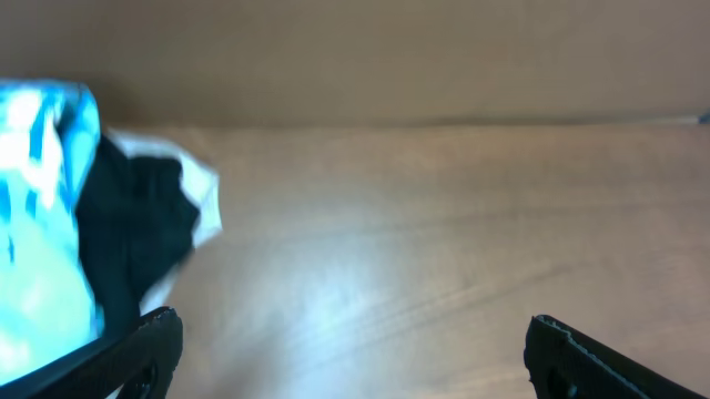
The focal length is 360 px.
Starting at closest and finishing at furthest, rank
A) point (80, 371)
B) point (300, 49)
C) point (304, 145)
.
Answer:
point (80, 371), point (300, 49), point (304, 145)

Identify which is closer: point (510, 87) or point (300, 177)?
point (300, 177)

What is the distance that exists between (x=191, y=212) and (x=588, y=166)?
664 mm

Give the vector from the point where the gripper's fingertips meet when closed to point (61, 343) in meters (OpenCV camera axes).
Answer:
(-0.189, 0.058, 0.134)

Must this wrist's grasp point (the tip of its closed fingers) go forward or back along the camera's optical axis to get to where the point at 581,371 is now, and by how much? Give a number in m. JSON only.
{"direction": "back", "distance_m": 0.023}

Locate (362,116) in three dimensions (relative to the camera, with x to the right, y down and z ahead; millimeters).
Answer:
(9, -124, 536)

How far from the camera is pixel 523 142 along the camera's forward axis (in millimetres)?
634

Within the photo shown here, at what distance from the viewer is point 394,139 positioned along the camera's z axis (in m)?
0.56

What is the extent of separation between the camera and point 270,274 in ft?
1.43

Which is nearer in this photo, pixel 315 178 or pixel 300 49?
pixel 300 49

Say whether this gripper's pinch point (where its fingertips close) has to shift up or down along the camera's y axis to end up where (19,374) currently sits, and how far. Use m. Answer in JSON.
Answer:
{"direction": "down", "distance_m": 0.071}

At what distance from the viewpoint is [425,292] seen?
48.0cm

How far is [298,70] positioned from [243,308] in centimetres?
27.9

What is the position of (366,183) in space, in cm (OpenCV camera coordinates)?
(1.5, -2.4, 51.9)

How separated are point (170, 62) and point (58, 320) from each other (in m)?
0.25

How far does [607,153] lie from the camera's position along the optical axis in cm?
68.2

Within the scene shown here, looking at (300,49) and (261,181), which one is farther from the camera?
(261,181)

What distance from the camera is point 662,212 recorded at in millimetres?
662

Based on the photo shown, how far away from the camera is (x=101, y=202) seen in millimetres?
290

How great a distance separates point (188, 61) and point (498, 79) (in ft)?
1.30

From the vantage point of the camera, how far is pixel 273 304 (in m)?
0.42

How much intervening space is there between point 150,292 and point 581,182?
26.55 inches

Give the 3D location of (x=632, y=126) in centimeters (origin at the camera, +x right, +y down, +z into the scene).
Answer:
(57.0, -15.1, 73.4)

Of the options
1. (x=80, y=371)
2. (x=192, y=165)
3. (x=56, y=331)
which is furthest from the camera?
(x=192, y=165)

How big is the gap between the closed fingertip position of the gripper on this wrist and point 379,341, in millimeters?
373

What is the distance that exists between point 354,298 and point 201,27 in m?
0.34

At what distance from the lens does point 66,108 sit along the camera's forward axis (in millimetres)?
264
